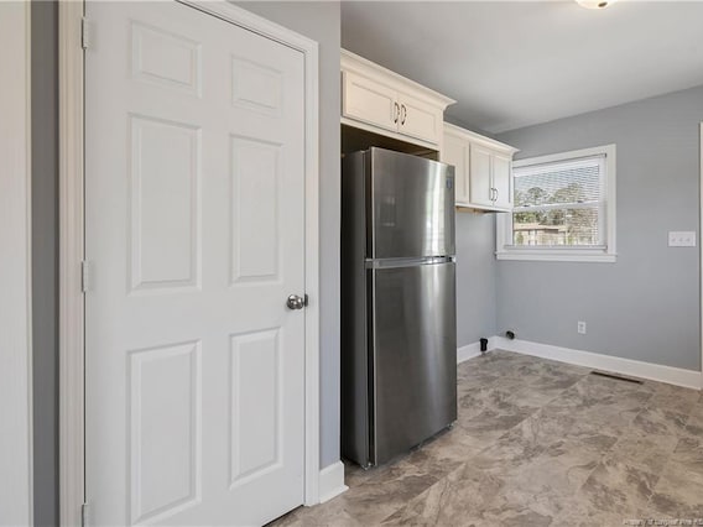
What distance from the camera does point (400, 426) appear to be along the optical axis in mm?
2158

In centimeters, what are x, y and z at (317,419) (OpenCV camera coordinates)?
(-16, 72, 183)

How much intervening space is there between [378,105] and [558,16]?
1.13m

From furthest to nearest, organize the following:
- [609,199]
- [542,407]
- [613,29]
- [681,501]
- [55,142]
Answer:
1. [609,199]
2. [542,407]
3. [613,29]
4. [681,501]
5. [55,142]

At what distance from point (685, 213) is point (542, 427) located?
2232 millimetres

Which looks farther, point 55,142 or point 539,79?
point 539,79

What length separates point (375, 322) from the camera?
2035mm

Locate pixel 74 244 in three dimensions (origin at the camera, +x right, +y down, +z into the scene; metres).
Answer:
(-0.83, -0.06, 1.21)

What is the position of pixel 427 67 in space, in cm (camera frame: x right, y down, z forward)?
(55, -142, 286)

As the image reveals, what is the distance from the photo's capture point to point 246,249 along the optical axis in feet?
5.26

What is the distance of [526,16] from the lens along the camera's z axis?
2.22 m

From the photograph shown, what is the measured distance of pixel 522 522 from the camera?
167cm

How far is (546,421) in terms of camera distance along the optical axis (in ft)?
8.67

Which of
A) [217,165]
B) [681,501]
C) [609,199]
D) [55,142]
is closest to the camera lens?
[55,142]

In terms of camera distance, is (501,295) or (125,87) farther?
(501,295)

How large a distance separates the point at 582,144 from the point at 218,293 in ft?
12.4

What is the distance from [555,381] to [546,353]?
0.75m

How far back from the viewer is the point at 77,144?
121cm

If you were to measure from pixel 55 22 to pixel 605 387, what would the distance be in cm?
403

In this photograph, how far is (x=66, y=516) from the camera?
1227 mm

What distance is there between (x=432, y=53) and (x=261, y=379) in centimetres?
233

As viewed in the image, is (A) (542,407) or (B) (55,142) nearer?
(B) (55,142)

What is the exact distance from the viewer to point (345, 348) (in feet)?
7.10
